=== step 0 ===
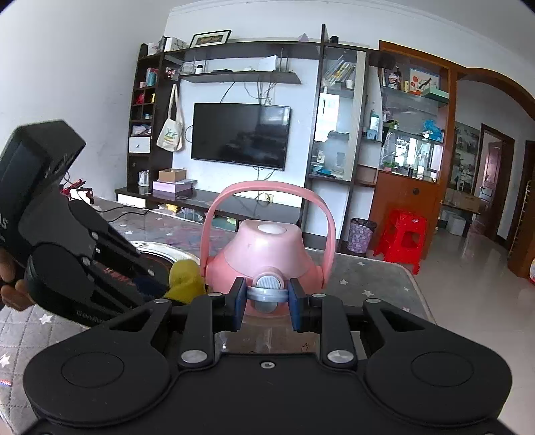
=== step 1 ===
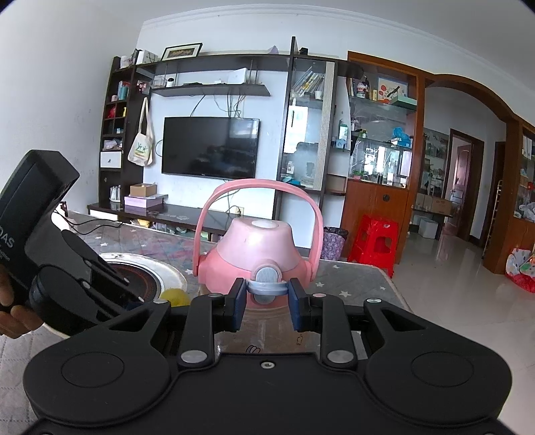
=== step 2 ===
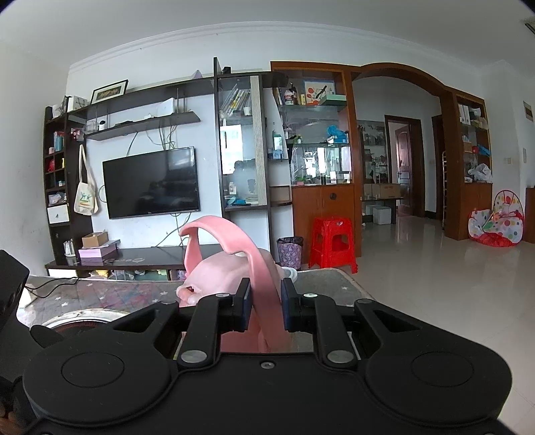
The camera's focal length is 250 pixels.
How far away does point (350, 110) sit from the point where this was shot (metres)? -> In this image, the depth of point (350, 110) is roughly 2.42 meters.
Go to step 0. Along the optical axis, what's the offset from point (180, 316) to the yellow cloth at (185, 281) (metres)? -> The yellow cloth at (185, 281) sits deeper in the scene than point (180, 316), by 0.14 meters.
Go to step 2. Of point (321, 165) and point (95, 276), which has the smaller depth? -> Of point (95, 276) and point (321, 165), the one nearer the lens is point (95, 276).
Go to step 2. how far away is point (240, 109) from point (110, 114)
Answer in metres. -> Straight-line distance, point (110, 114) to point (240, 109): 1.52 meters.
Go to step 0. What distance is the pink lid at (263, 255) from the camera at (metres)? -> The pink lid at (263, 255) sits 0.16 meters from the camera.
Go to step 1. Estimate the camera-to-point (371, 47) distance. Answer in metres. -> Measured from the camera, point (371, 47) is 2.03 meters away.
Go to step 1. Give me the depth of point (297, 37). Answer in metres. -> The estimated depth of point (297, 37) from the camera is 2.11 meters.
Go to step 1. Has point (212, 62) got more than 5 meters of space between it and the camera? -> No.
